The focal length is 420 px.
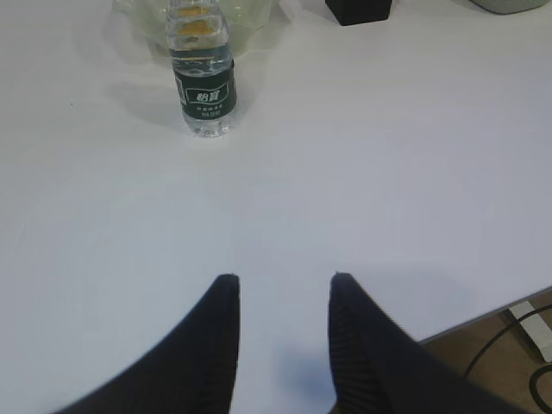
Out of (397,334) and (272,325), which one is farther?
(272,325)

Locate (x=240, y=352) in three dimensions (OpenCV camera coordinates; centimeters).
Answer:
(-2.7, 12.0, 32.0)

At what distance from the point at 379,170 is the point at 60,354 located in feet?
1.063

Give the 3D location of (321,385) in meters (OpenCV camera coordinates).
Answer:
(0.032, 0.138, 0.307)

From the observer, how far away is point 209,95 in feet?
1.382

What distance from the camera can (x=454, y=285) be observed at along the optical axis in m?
0.356

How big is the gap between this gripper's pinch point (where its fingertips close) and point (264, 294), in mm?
234

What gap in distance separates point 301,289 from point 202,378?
28.8 centimetres

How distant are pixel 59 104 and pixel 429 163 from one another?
41.9cm

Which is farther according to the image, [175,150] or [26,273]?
[175,150]

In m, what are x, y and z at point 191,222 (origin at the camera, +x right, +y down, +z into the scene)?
(-0.078, 0.028, 0.392)

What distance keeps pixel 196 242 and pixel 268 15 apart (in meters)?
0.339

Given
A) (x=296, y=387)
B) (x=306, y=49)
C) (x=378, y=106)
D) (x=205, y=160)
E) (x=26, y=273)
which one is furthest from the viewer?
(x=306, y=49)

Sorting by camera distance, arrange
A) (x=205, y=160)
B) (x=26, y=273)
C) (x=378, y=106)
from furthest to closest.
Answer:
(x=378, y=106), (x=205, y=160), (x=26, y=273)

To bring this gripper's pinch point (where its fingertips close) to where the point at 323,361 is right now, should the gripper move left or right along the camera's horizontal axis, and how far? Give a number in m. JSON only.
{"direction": "right", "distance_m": 0.033}

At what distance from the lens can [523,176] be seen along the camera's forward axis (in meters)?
0.430

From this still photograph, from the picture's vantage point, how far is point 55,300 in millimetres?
345

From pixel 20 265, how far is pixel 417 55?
0.510 metres

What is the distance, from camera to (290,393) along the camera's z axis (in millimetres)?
303

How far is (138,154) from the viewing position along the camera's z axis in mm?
446

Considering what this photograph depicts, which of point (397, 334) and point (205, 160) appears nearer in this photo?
point (397, 334)

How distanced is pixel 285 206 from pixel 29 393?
0.246m

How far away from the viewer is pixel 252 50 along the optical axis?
56.7 centimetres

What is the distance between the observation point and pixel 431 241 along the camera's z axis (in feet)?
1.251

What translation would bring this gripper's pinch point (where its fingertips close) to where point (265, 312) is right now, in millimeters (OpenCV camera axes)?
(-11, 64, 219)

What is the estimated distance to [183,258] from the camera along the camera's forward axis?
0.369 metres

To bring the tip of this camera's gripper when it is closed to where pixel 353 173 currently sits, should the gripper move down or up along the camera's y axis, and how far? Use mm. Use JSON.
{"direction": "up", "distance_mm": 51}
